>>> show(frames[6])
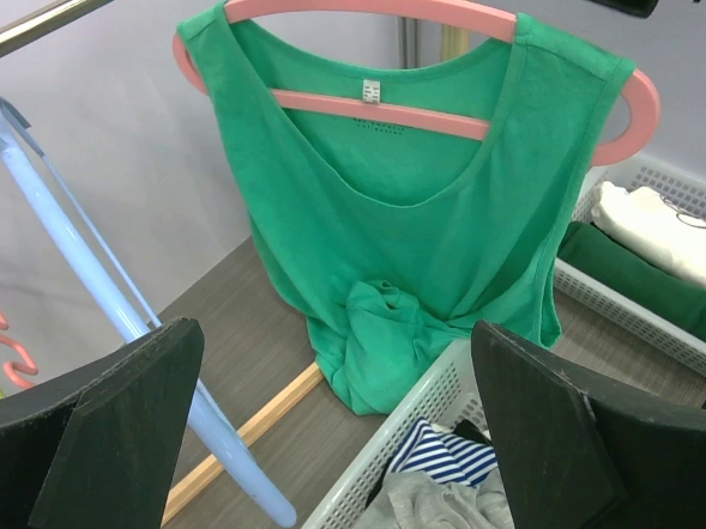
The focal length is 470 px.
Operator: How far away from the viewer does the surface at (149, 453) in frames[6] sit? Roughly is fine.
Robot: Approximately 108 mm.
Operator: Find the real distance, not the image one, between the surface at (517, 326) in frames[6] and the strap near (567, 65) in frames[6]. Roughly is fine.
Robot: Approximately 267 mm.
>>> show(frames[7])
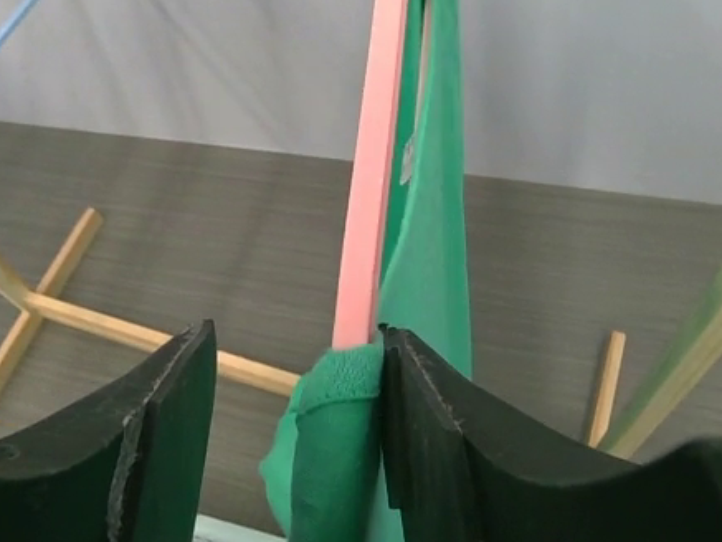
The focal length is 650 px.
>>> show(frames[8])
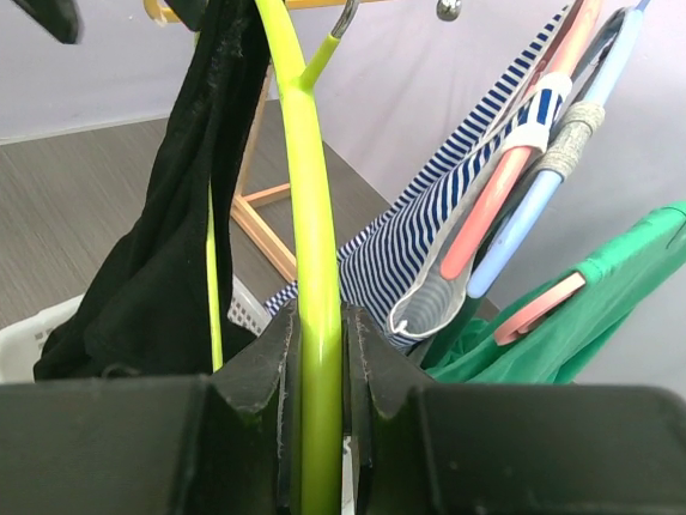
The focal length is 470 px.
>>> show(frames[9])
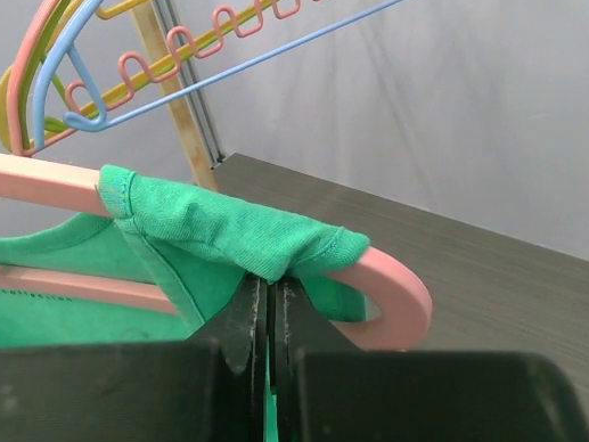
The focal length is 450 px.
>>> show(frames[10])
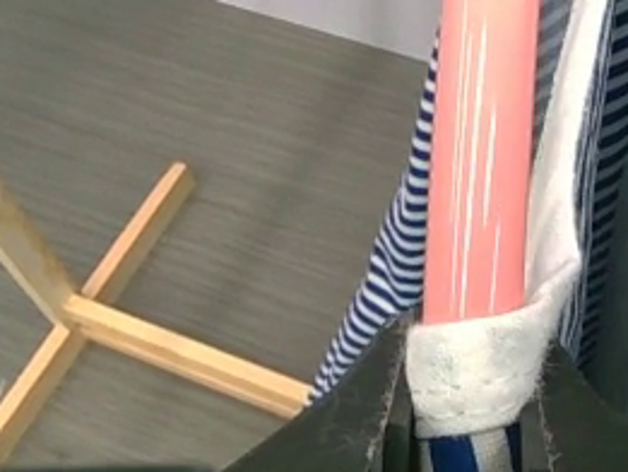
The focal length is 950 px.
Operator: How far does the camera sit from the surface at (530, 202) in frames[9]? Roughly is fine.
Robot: Approximately 642 mm.
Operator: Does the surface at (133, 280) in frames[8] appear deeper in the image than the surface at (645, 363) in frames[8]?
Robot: No.
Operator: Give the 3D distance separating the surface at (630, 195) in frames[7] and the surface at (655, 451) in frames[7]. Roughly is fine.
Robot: Approximately 269 mm.
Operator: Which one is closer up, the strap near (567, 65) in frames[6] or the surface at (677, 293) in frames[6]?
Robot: The strap near (567, 65) in frames[6].
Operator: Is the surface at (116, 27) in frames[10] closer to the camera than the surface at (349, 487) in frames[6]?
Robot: No.
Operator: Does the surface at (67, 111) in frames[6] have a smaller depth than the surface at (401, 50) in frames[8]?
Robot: Yes.
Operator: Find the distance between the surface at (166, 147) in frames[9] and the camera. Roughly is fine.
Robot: Approximately 974 mm.
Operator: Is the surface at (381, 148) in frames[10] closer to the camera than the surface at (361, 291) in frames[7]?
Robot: No.
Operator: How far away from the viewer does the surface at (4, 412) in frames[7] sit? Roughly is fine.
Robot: Approximately 657 mm.
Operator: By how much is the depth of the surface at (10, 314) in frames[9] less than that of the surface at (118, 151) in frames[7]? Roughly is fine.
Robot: 607 mm.
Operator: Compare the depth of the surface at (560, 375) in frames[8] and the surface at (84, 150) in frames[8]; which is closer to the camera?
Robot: The surface at (560, 375) in frames[8].
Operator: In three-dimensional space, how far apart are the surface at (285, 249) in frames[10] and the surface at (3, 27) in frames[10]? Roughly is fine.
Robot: Approximately 352 mm.
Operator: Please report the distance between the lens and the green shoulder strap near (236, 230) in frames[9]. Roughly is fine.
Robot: Approximately 123 mm.
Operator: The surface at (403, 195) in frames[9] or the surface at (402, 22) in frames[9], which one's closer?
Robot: The surface at (402, 22) in frames[9].
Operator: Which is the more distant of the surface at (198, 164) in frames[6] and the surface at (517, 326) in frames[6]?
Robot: The surface at (198, 164) in frames[6].
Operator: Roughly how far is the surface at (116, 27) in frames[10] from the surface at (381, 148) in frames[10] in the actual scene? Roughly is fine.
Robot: Approximately 269 mm.
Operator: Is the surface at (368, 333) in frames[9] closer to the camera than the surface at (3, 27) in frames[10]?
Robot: Yes.
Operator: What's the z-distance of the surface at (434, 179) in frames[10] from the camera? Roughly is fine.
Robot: Approximately 118 mm.
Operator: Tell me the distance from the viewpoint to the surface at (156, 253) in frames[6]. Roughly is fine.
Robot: Approximately 721 mm.
